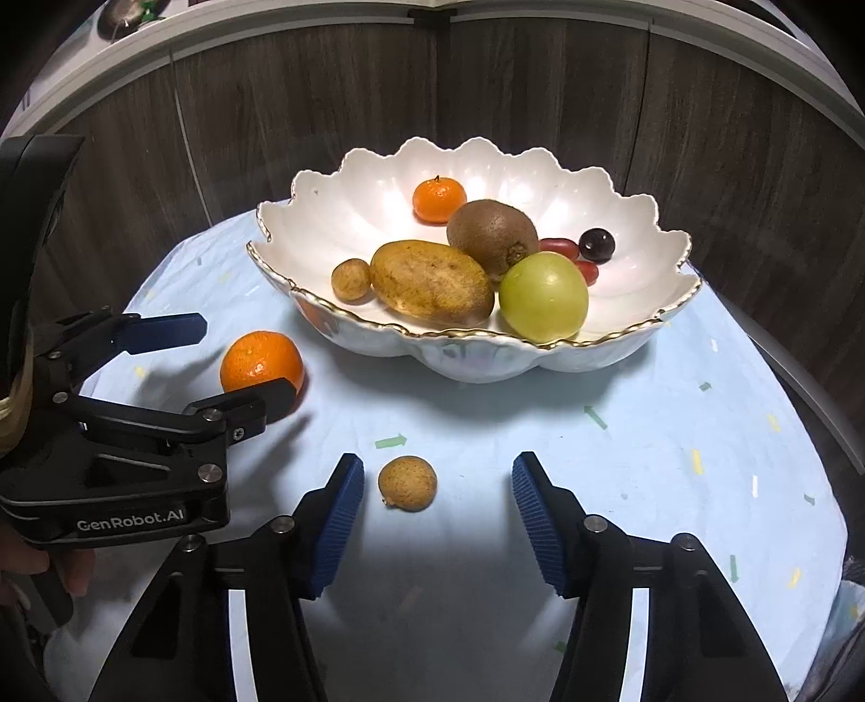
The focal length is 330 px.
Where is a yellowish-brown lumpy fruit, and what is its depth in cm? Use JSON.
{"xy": [431, 281], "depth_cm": 16.7}
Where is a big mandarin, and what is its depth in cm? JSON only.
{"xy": [259, 357], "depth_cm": 14.1}
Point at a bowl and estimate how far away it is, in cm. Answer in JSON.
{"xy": [340, 215], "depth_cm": 24.4}
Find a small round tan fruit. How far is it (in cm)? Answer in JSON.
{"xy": [406, 481], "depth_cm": 12.0}
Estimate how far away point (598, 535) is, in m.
0.069
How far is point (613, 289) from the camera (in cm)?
19.8
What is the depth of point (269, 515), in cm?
12.3
